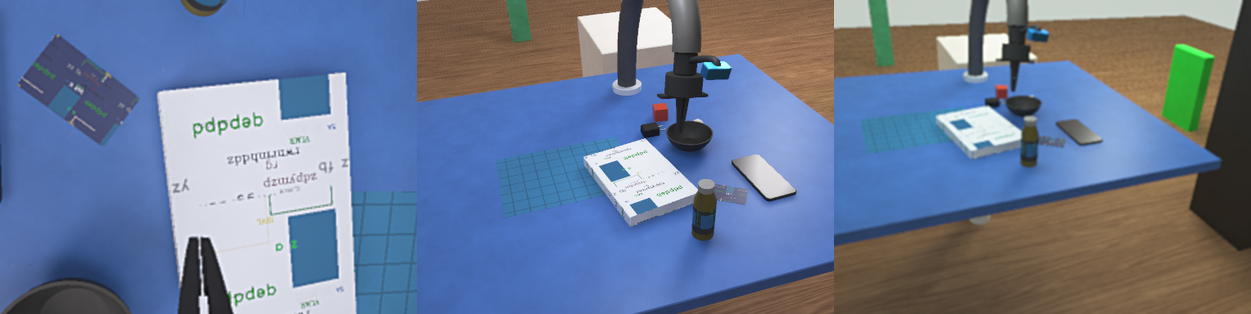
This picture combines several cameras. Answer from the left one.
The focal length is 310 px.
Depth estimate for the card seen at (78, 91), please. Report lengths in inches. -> About 9.9 in.
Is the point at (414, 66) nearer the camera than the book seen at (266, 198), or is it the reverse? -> The book seen at (266, 198) sits closer.
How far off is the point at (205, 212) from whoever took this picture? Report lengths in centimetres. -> Looks like 26.8 cm.
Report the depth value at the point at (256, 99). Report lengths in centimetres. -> 26.3 cm.
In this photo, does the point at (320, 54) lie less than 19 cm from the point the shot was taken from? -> No.
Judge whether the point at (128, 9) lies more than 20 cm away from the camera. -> Yes.
